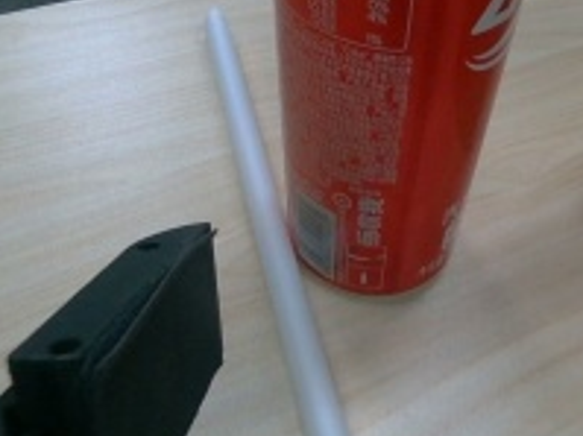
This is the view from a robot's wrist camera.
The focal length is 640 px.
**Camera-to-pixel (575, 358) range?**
190 mm

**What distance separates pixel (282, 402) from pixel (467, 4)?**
123 mm

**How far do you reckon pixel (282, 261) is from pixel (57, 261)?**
73 mm

